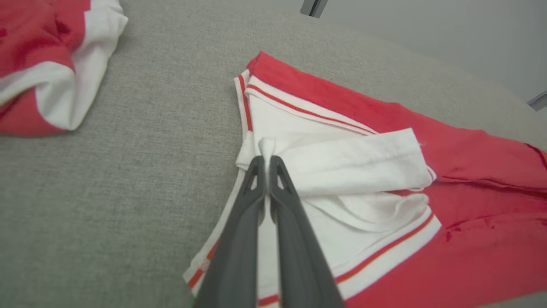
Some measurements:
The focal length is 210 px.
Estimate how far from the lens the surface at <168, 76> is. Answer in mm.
Approximately 171 mm

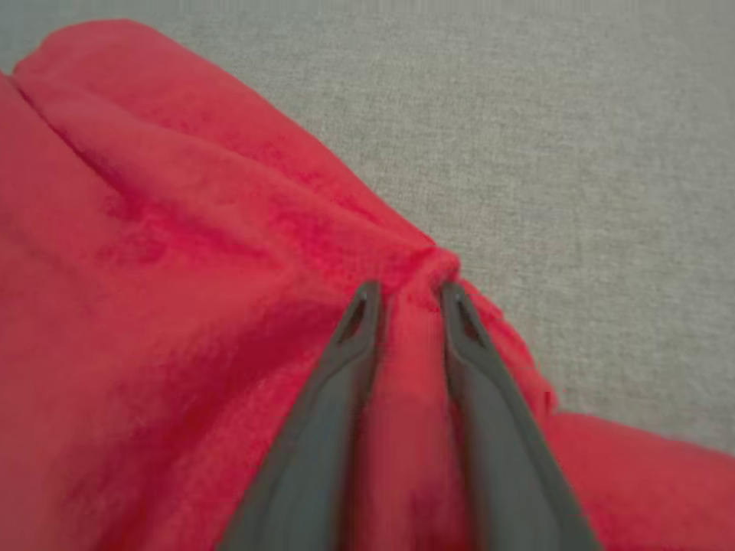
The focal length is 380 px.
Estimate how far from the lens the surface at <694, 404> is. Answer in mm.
Approximately 85 mm

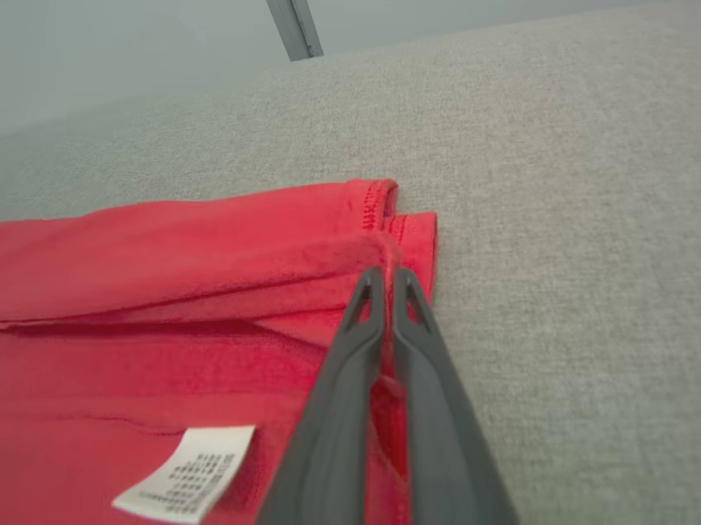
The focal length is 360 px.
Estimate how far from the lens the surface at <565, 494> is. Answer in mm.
Approximately 89 mm

